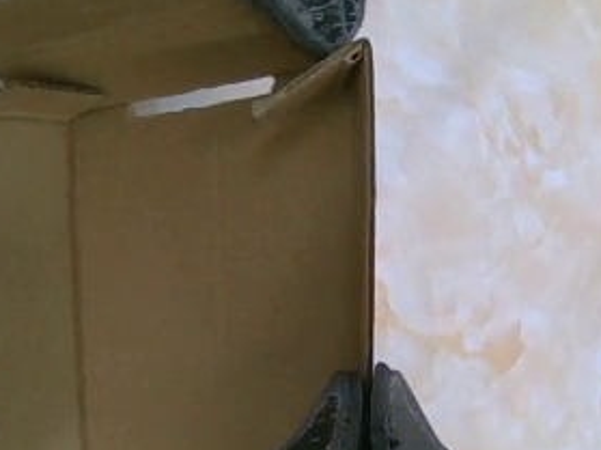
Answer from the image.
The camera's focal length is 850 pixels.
pixel <302, 24> vs pixel <276, 339> closest: pixel <302, 24>
nearest to cam (pixel <561, 104>|pixel <3, 425>): pixel <3, 425>
pixel <524, 59> z-depth: 29 cm
